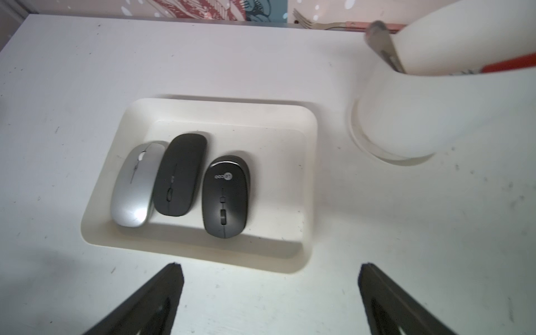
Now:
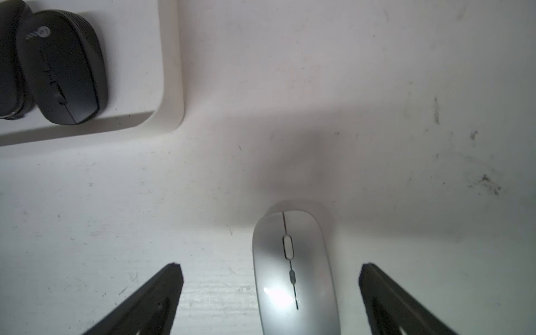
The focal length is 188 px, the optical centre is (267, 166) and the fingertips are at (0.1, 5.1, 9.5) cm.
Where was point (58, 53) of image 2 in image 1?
[232, 191]
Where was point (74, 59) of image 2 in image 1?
[240, 197]
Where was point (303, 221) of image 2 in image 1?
out of view
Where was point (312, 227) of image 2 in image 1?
out of view
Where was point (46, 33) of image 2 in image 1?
[229, 177]
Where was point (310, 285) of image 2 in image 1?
out of view
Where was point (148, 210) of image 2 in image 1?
[260, 326]
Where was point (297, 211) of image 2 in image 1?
out of view
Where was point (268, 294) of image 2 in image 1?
out of view
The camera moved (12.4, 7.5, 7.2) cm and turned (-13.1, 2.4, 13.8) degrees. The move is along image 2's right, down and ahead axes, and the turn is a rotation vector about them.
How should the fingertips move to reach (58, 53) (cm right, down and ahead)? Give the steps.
Same point in image 1: (232, 191)
Lens distortion: small
Without the rotation = (232, 191) rotated by (13.1, -2.4, -13.8) degrees = (226, 157)
Parallax in x = 226 - 58 = 168 px
Pixels from centre = 226 - 267 = -41 px
Depth = (focal length * move right - pixels from centre * move ahead) / parallax = (188 * 12.4 - (-41) * 7.2) / 168 = (2331.2 - (-295.2)) / 168 = 2626.4 / 168 = 15.6 cm
Right of the camera: about -17.4 cm
Down from the camera: about -8.7 cm
Offset = (right, down, depth) - fingertips = (-17.4, -8.7, 15.6) - (0.1, 5.1, 9.5) = (-17.5, -13.8, 6.1) cm
Between the fingers? no
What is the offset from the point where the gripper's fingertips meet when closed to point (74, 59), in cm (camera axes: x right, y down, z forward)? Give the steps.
Same point in image 1: (240, 197)
Lens distortion: small
Without the rotation = (240, 197) rotated by (13.1, -2.4, -13.8) degrees = (235, 161)
Parallax in x = 235 - 74 = 161 px
Pixels from centre = 235 - 267 = -32 px
Depth = (focal length * move right - pixels from centre * move ahead) / parallax = (188 * 12.4 - (-32) * 7.2) / 161 = (2331.2 - (-230.4)) / 161 = 2561.6 / 161 = 15.9 cm
Right of the camera: about -16.4 cm
Down from the camera: about -8.4 cm
Offset = (right, down, depth) - fingertips = (-16.4, -8.4, 15.9) - (0.1, 5.1, 9.5) = (-16.5, -13.5, 6.4) cm
Between the fingers? no
